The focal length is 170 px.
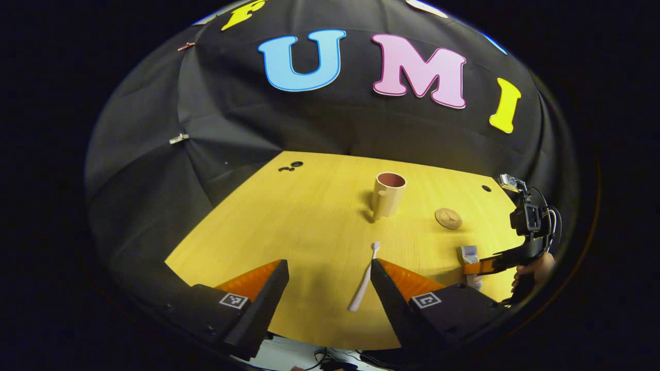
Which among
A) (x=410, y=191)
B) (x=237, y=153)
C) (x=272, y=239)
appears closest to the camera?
(x=272, y=239)

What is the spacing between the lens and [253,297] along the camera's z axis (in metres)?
0.07

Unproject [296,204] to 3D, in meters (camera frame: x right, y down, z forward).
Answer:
(-0.087, 0.046, 0.445)

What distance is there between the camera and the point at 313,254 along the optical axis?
0.31 m

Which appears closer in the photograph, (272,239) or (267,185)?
(272,239)

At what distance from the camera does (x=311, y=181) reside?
21.48 inches

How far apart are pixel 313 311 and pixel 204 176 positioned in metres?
0.69

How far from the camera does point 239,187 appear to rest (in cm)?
50.8

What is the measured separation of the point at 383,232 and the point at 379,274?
25.8cm

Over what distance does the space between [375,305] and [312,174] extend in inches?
19.53

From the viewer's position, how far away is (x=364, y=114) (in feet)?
1.76

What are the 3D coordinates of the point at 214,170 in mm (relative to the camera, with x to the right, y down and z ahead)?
(-502, -93, 600)

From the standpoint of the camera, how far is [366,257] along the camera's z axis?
11.73 inches

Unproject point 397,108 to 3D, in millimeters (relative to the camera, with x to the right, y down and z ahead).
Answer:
(244, -327, 486)

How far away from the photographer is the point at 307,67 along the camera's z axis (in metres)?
0.41

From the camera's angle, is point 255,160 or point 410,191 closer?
point 410,191

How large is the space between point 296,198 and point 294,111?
0.39 meters

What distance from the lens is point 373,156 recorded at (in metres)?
0.68

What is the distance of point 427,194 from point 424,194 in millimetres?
13

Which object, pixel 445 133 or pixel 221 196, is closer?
pixel 445 133

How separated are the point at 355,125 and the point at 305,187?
0.33 meters

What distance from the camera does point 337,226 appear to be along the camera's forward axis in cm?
37.6

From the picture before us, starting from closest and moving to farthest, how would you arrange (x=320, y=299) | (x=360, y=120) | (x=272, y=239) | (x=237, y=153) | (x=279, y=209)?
(x=320, y=299) < (x=272, y=239) < (x=279, y=209) < (x=360, y=120) < (x=237, y=153)
